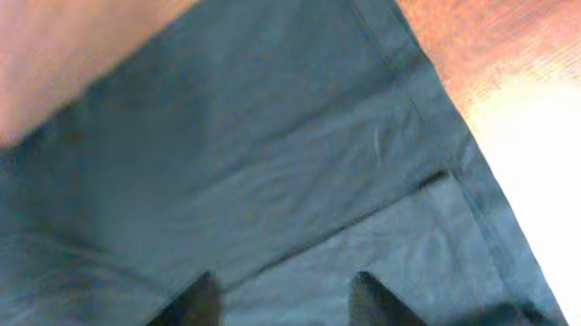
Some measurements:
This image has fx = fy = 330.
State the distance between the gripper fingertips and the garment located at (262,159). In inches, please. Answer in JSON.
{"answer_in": 8.4}
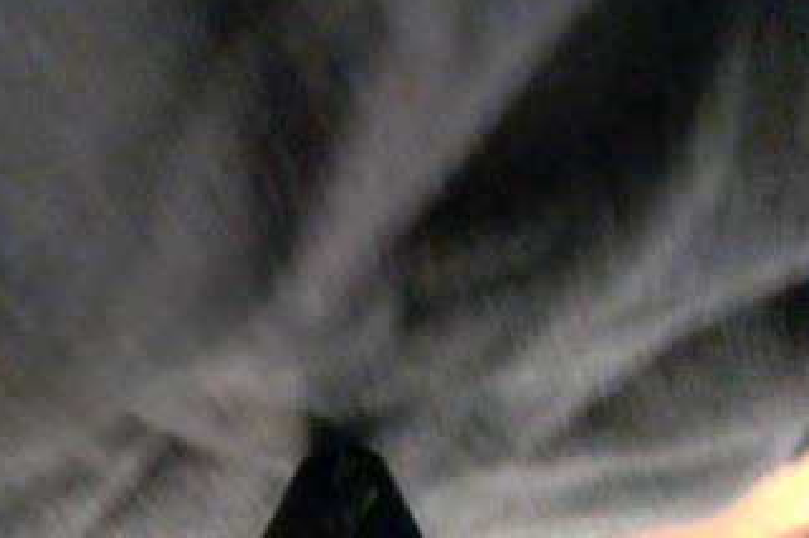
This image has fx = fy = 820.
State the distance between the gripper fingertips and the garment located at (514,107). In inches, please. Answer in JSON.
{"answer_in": 2.0}
